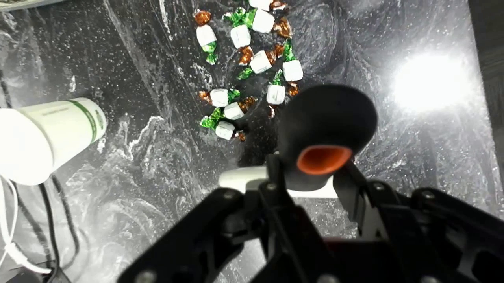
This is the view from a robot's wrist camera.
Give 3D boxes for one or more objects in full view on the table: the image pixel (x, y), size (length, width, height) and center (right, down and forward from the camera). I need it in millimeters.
wrapped candy: [258, 20], [52, 21, 15], [18, -128, 314] mm
wrapped candy: [235, 111], [37, 19, 18], [-14, -40, 355] mm
wrapped candy: [223, 129], [58, 29, 15], [-35, -20, 369] mm

